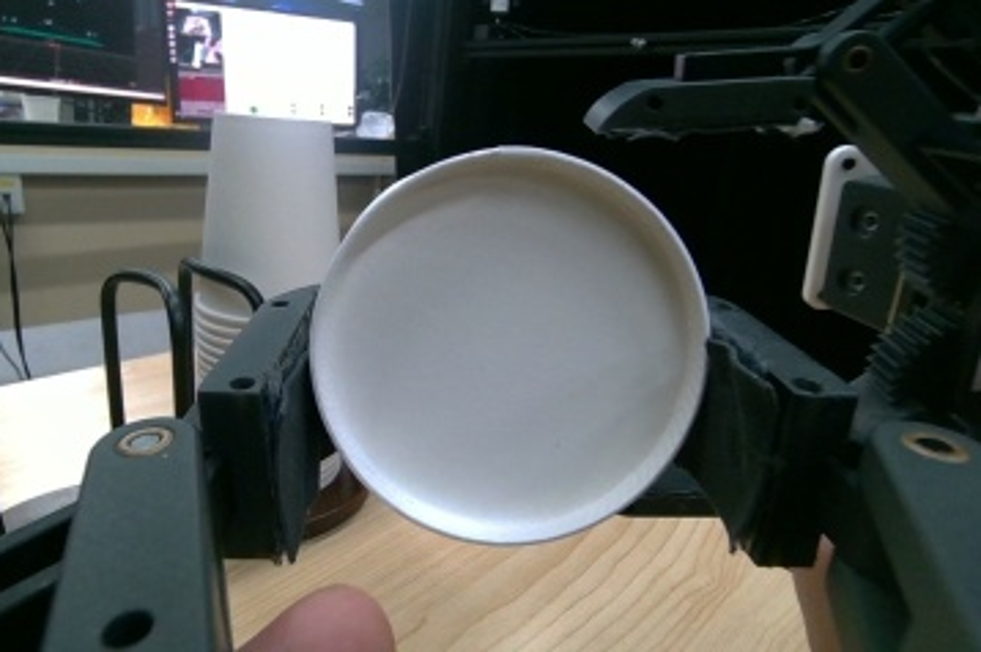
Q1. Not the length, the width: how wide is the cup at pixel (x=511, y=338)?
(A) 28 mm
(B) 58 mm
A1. B

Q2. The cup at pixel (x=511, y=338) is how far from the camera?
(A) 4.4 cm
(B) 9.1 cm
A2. B

